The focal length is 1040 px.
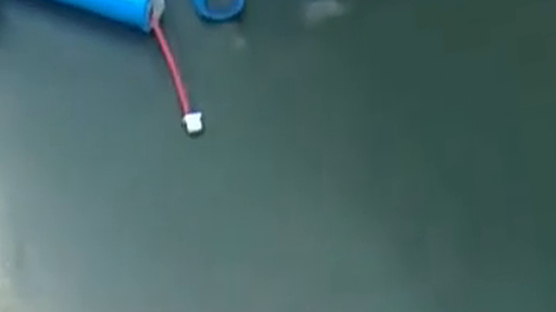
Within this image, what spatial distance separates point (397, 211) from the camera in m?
0.333

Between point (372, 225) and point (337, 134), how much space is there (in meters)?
0.031

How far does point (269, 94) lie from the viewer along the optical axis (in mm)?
332

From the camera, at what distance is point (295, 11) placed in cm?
32.3

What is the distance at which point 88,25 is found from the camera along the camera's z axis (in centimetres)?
30.6

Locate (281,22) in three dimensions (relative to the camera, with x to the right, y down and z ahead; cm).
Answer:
(0.1, -4.2, 32.5)

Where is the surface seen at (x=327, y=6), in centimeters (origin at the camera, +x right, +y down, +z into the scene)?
(1.5, -4.6, 32.2)

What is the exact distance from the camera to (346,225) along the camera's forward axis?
334mm

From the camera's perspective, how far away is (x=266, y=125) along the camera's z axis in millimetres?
335

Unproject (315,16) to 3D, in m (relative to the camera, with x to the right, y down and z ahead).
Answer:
(0.012, -0.044, 0.325)

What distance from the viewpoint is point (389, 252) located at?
33.0cm

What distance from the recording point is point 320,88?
1.079 feet

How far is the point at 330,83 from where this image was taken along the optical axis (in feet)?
1.078

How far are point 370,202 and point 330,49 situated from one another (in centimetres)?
5.0
